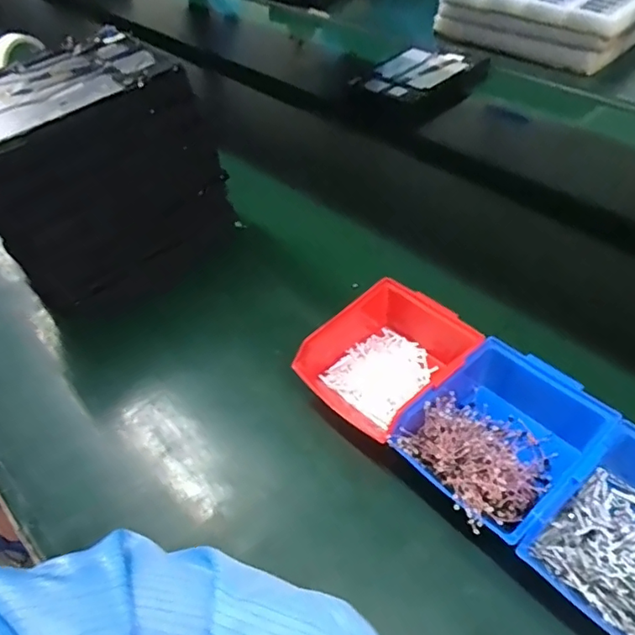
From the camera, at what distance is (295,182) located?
1074 millimetres

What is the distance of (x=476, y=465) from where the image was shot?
0.42m

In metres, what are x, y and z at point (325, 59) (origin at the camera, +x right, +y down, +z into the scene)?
(0.021, -0.769, 1.632)

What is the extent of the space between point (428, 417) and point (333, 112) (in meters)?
0.73

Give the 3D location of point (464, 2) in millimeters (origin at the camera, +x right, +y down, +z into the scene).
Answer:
(278, -599, 1059)

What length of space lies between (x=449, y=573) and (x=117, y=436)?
32.4 cm

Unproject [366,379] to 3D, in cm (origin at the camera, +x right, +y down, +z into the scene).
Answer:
(4.7, 6.1, 51.2)

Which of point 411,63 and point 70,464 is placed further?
point 411,63

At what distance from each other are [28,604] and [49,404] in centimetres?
30.7

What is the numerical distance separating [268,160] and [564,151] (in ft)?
2.10

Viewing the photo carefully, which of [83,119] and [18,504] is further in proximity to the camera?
[83,119]

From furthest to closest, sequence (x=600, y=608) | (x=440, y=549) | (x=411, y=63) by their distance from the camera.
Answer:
(x=411, y=63) > (x=440, y=549) > (x=600, y=608)

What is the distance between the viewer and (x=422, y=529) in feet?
1.46

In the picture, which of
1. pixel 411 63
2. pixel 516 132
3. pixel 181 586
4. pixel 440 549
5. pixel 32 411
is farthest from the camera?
pixel 516 132

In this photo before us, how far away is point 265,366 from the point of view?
549 millimetres

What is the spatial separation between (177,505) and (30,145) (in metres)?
0.35

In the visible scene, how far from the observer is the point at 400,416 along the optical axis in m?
0.43

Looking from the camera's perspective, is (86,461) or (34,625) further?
(86,461)

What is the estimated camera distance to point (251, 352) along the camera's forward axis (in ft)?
1.84

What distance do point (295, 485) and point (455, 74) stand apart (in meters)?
0.83

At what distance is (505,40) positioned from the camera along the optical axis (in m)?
1.08

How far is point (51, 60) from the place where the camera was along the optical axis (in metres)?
0.56

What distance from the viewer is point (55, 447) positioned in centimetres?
48.8
